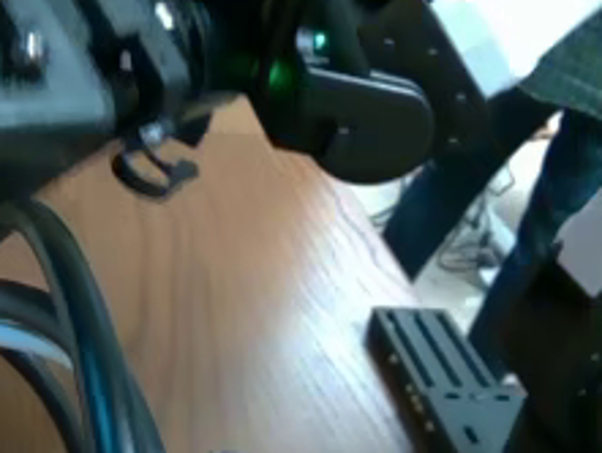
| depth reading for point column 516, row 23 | 12.4 in |
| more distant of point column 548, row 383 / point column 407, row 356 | Point column 407, row 356 |
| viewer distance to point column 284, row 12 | 12.0 in |
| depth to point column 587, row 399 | 16.9 in |
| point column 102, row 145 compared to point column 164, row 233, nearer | Point column 102, row 145 |
